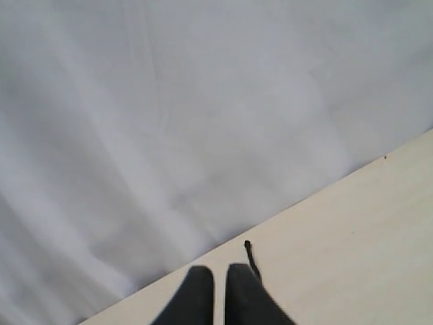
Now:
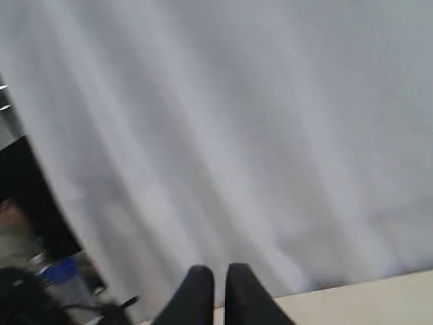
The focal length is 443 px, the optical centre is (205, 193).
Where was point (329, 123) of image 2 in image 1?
[110, 117]
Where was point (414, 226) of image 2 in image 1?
[211, 201]
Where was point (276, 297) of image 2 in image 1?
[105, 309]
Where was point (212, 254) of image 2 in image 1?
[25, 282]
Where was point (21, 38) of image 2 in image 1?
out of view
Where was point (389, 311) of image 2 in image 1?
hidden
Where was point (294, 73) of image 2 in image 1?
[62, 70]
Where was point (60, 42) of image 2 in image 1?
out of view
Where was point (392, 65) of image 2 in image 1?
[153, 51]
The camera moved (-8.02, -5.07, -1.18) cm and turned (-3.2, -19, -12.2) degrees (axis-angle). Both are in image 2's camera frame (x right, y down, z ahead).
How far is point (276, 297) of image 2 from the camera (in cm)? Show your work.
In image 1: (105, 309)
Lens distortion: small
Without the rotation = (105, 309) rotated by (3.2, 19, 12.2) degrees = (234, 273)
Parallax in x = 234 − 276 = -42 px
Pixels from centre = 234 − 205 = 29 px
Depth = (focal length × move right − pixels from centre × move ahead) ÷ parallax = (443 × (-8.02) − 29 × (-1.18)) ÷ (-42) = (-3552.86 − (-34.22)) ÷ (-42) = -3518.64 ÷ (-42) = 83.8 cm
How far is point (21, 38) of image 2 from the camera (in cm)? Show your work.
In image 1: out of view, so can't triangulate
Depth by eye ≈ 86.0 cm
